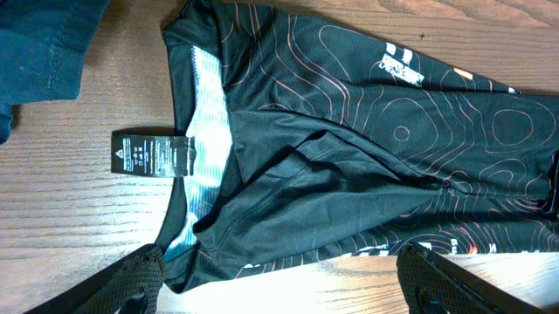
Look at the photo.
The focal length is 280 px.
Input: Always grabbing the rightmost remaining item in view, which of the jersey @ (349, 166) or the black label @ (150, 154) gets picked second?
Output: The black label
Input: With the camera turned upside down around its lens axis, which side of the jersey @ (349, 166) would the black label @ (150, 154) be on, right or left?
Output: Right
